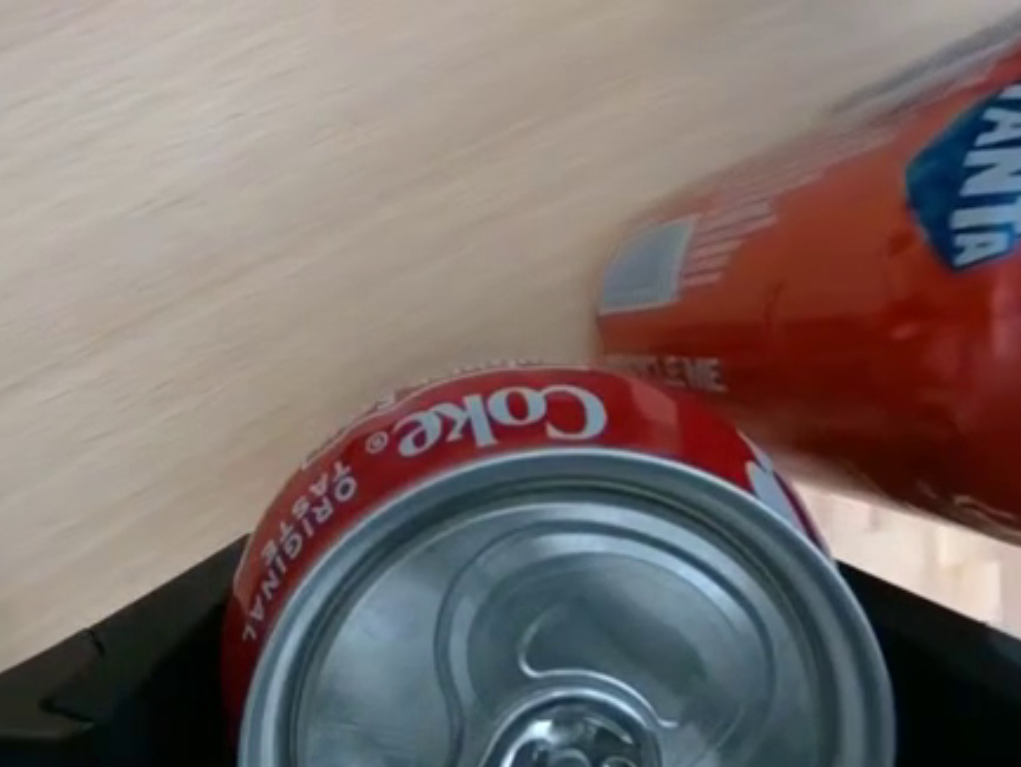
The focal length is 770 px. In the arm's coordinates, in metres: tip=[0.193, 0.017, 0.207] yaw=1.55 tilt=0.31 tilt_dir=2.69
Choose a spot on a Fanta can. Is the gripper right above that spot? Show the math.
Fanta can: at (946, 282)
Going straight down, the gripper lands at: (520, 559)
Gap right in the image ≈ 0.037 m
Gap up in the image ≈ 0.036 m
Image right, in the arm's axes = (cos(yaw), sin(yaw)) = (cos(1.55), sin(1.55)) = (0.021, 1.000)
Image up, in the arm's axes = (-sin(yaw), cos(yaw)) = (-1.000, 0.021)
Move = gap right · image right + gap up · image up = 0.037 · (0.021, 1.000) + 0.036 · (-1.000, 0.021) = (-0.035, 0.038) m
Target = tip + move = (0.193, 0.017) + (-0.035, 0.038) = (0.158, 0.055) m
Length of the move = √((-0.035)² + 0.038²) = 0.052 m
Lined up (within 0.02 m)? 0.052 ≥ 0.02, so no
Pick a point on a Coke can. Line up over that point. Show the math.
Coke can: at (560, 638)
Going straight down, the gripper lands at: (520, 559)
Gap right in the image ≈ -0.005 m (as if seen from straight overhead; perspective puts the point's pixel right of the landing spot)
Gap up in the image ≈ 0.003 m
Image right, in the arm's axes = (cos(yaw), sin(yaw)) = (cos(1.55), sin(1.55)) = (0.021, 1.000)
Image up, in the arm's axes = (-sin(yaw), cos(yaw)) = (-1.000, 0.021)
Move = gap right · image right + gap up · image up = -0.005 · (0.021, 1.000) + 0.003 · (-1.000, 0.021) = (-0.003, -0.005) m
Target = tip + move = (0.193, 0.017) + (-0.003, -0.005) = (0.190, 0.012) m
Length of the move = √((-0.003)² + (-0.005)²) = 0.006 m
Lined up to begin with (within 0.02 m)? 0.006 < 0.02, so yes
